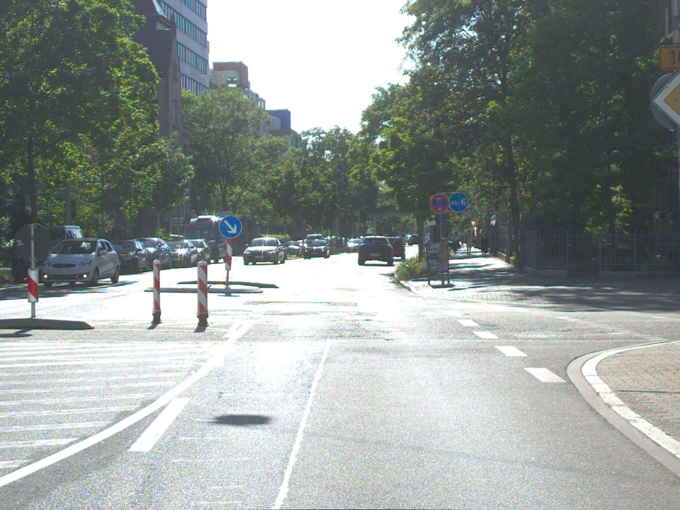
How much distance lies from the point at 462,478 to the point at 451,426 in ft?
8.06

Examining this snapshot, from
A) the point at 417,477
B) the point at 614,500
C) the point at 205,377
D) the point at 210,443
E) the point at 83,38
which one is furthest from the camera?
the point at 83,38

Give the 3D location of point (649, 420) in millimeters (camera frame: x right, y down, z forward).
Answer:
(2516, 1335, 11832)

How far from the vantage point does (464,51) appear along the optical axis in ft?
182

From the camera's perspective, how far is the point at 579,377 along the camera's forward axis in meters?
15.1

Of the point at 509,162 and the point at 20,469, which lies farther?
the point at 509,162

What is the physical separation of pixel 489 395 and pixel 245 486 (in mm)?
5083

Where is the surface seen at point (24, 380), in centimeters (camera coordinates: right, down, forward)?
(-311, 123, 1436)

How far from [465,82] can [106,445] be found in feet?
155

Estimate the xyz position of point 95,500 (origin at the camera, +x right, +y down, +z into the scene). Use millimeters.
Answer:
(-1364, 1358, 8123)

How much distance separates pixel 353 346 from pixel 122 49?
34.7 metres

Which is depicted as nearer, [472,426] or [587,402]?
[472,426]

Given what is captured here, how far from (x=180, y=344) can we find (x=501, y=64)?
36.6 m

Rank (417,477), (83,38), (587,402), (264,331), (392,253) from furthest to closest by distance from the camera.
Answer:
(392,253) → (83,38) → (264,331) → (587,402) → (417,477)

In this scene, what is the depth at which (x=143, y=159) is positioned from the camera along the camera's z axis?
6957cm

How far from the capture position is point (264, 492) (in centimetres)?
837

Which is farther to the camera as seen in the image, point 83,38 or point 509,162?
point 509,162

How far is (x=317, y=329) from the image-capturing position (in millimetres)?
21942

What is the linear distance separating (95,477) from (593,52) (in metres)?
39.9

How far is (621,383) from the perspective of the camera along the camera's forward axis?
47.2 feet

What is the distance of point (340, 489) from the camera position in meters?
8.52

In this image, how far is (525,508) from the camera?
8.14 metres

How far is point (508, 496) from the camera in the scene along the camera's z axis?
8552mm
